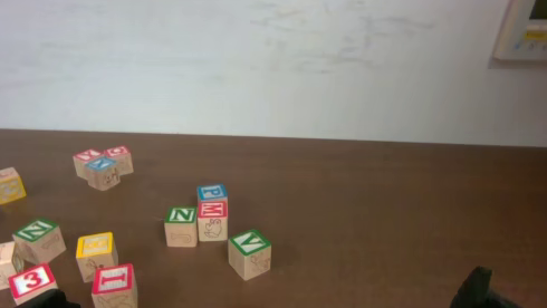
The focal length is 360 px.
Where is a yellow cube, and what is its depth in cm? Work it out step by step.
Position in the image: (6, 180)
Endpoints: (1, 170), (12, 201)
Size in the image = √((12 - 1)² + (201 - 170)²) = 33 px
True size ≈ 3.9 cm
Depth = focal length × true size / size in the image = 360 × 3.9 / 33 = 42.5 cm
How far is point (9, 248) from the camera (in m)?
0.324
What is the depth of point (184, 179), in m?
0.497
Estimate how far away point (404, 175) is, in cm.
51.1
